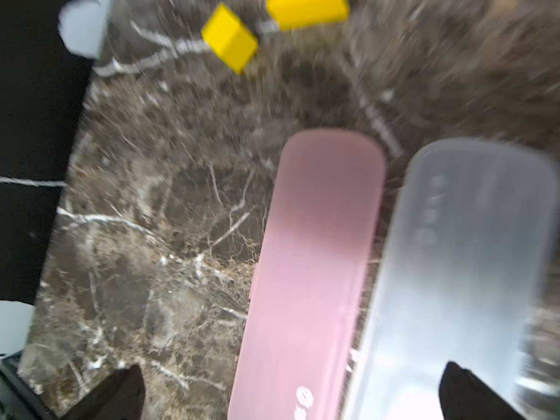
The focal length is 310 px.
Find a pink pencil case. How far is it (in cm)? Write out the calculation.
Position in the image: (308, 280)
Opposite edges: (250, 290), (357, 312)
Span in pixels = √((357 − 250)² + (312 − 290)²) = 109 px
Actual span ≈ 8.4 cm
Depth = focal length × actual span ÷ span in pixels = 310 × 8.4 ÷ 109 = 23.9 cm
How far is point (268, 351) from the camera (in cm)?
23.1
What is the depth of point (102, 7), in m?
0.393
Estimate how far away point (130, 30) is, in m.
0.350
